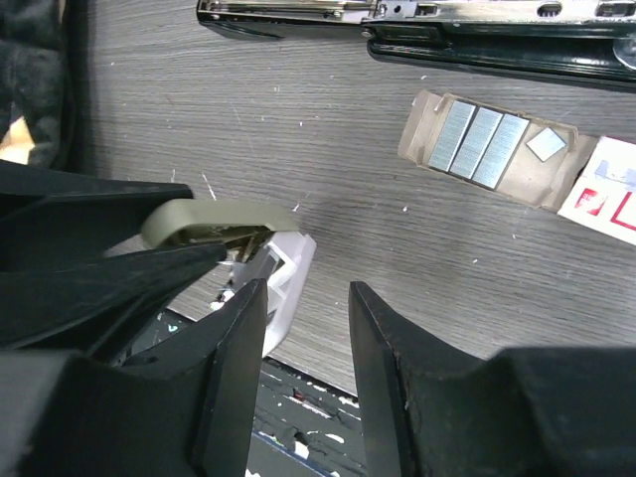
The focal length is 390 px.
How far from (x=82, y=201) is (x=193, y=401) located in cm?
10.8

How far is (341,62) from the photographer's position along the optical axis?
24.9 cm

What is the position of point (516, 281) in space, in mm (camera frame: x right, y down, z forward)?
(107, 20, 204)

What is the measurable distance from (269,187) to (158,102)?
0.149m

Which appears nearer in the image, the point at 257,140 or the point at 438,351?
the point at 438,351

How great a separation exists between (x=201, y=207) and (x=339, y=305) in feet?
0.408

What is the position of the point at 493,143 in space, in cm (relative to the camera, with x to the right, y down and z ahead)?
(9.2, -5.1, 19.8)

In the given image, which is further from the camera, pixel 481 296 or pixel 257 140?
pixel 257 140

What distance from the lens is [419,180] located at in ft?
0.746

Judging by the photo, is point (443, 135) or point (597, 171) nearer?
point (597, 171)

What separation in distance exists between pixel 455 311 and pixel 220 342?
17.0 centimetres

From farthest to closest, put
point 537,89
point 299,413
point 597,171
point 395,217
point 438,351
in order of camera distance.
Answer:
point 299,413 > point 395,217 > point 537,89 > point 597,171 > point 438,351

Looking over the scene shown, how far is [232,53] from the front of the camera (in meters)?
0.298

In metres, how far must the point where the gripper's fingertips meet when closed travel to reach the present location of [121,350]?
0.082

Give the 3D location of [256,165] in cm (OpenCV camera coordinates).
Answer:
(-4.2, -5.8, 29.1)

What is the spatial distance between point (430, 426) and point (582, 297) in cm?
17.5

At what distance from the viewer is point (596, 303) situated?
186mm

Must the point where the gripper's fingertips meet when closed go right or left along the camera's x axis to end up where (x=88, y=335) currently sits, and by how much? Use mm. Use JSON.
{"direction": "left", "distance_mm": 76}

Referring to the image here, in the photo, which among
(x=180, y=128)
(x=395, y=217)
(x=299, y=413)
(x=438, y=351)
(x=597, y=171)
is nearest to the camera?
(x=438, y=351)

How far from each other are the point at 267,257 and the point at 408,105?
12.1 cm

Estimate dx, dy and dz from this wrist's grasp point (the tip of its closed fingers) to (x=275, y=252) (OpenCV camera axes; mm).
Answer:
(-18, -12, 69)

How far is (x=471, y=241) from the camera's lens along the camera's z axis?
0.214m

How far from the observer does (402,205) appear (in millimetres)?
234

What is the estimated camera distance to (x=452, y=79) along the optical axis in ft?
0.704

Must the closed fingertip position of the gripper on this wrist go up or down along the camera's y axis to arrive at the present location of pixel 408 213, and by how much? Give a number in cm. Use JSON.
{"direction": "up", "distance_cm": 3.6}

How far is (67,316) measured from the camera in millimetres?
107

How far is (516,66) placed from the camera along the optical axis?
0.191 metres
